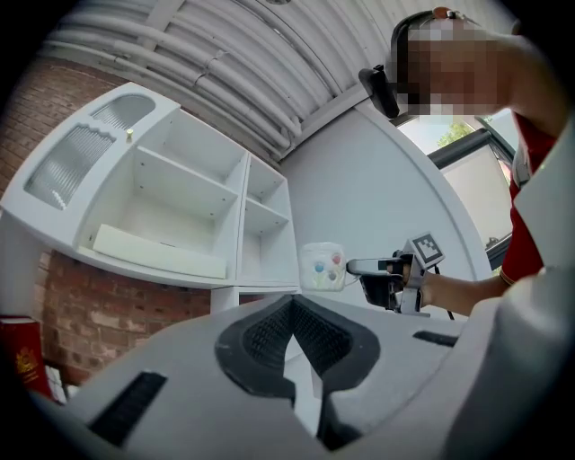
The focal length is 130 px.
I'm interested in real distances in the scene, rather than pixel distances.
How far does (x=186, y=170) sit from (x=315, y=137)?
1.44 m

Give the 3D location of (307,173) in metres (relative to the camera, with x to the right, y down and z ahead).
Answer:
(0.183, -0.538, 1.249)

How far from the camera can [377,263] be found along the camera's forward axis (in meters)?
0.23

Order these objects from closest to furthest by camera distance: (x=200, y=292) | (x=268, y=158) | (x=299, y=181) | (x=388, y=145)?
(x=200, y=292) → (x=388, y=145) → (x=299, y=181) → (x=268, y=158)

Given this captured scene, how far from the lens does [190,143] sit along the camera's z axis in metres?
0.52

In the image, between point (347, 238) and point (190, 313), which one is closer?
point (190, 313)

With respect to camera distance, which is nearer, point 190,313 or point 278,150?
point 190,313

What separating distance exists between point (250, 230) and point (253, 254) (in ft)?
0.45

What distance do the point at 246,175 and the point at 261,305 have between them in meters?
0.59

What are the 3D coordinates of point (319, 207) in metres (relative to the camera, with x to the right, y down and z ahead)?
(0.240, -0.168, 1.040)

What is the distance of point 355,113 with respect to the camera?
1.05m

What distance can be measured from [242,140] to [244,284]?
1380mm

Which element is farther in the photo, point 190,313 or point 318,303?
point 190,313

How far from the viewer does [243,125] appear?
1019 millimetres

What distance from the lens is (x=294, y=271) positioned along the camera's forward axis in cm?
57.9

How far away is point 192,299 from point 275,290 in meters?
0.37

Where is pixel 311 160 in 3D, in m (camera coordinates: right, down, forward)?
(0.227, -0.700, 1.276)

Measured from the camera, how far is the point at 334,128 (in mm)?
1192

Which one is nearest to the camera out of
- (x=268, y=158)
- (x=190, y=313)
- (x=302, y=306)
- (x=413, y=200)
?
(x=302, y=306)

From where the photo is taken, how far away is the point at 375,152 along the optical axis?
32.58 inches

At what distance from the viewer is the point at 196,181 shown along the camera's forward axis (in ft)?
1.33

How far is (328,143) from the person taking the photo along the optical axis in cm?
118.9

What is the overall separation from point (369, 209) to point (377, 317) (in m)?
0.87
